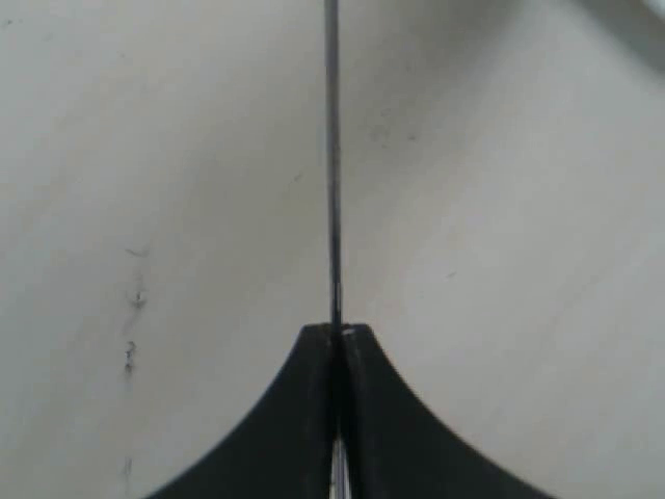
Is the spot at pixel (81, 38) nearer than 5.1 inches to the camera or not?

no

Is distance camera to the spot at pixel (178, 399) smaller than 4 inches?

no

Give me the range from the camera to the spot at pixel (467, 437). Measure in inches. Just the number.

9.5

Of the spot at pixel (48, 151) and the spot at pixel (348, 337), which is a longer way from the camera?

spot at pixel (48, 151)

Please verify whether the lens is less than 4.3 inches from the spot at pixel (616, 469).

no

depth from camera for the spot at pixel (45, 280)
Measure in inches. Just the number.

8.7

